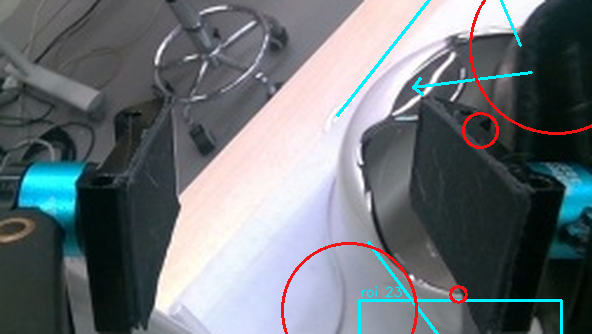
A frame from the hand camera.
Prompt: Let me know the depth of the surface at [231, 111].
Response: roughly 130.5 cm

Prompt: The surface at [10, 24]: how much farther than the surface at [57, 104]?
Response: roughly 38.2 cm

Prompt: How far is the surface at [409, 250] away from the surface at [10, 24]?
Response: roughly 218.2 cm

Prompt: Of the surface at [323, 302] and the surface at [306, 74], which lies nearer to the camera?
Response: the surface at [323, 302]

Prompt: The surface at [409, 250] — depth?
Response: roughly 20.7 cm

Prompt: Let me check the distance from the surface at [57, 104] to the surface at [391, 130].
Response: roughly 156.2 cm

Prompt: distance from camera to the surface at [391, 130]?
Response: roughly 21.4 cm

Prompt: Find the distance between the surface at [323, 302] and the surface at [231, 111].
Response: roughly 105.1 cm

